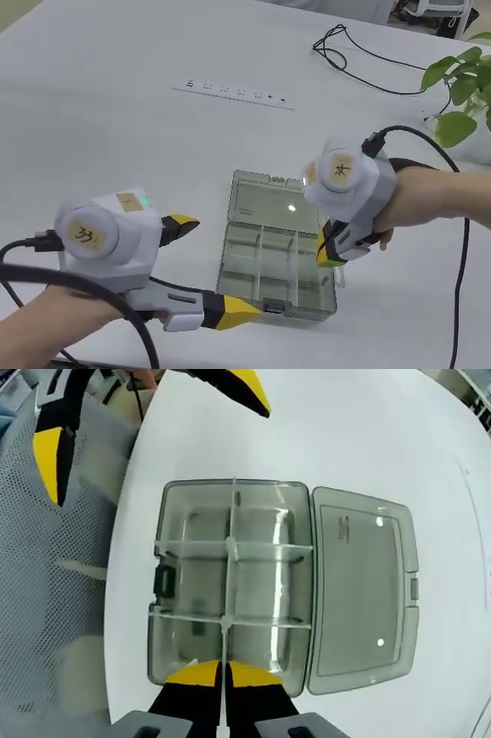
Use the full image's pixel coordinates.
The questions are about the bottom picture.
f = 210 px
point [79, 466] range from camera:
182 millimeters
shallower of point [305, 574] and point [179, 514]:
point [305, 574]
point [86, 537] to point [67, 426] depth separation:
131 millimeters
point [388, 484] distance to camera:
208 millimeters
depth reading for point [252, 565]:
190 millimeters
